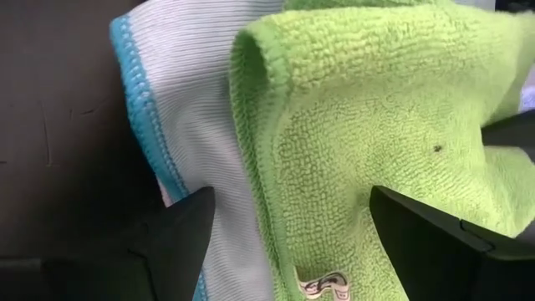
Question: Picture the camera frozen in place: which way must the green towel at pixel (x=370, y=86) move to reach the horizontal centre of the image?
Answer: left

Question: Could you work out how the small white tag at pixel (x=333, y=281) must move to reach the green towel at pixel (x=370, y=86), in terms of the camera's left/right, up/down and forward/back? Measure in cm. Count right and up and forward as positive.
Answer: (+1.1, +7.5, -1.1)

